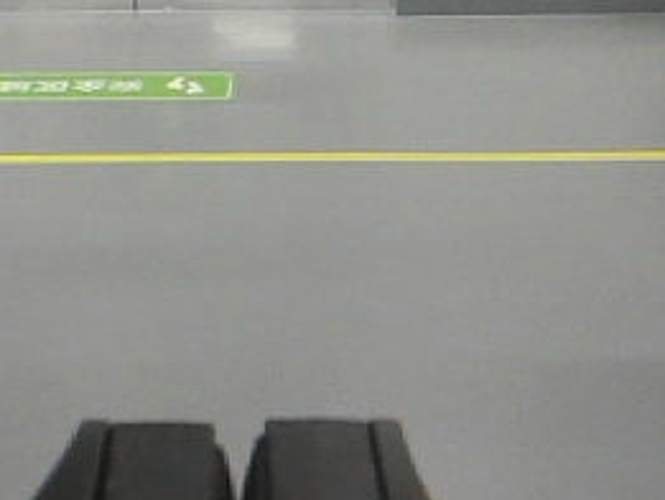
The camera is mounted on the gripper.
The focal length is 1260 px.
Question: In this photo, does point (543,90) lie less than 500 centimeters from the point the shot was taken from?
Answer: Yes.

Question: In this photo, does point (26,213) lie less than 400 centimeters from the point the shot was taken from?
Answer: Yes.

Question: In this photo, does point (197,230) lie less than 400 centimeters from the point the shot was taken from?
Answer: Yes.

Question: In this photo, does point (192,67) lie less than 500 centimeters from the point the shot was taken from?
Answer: Yes.

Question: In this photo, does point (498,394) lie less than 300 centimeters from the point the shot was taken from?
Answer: Yes.

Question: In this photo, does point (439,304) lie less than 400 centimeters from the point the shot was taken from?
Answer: Yes.

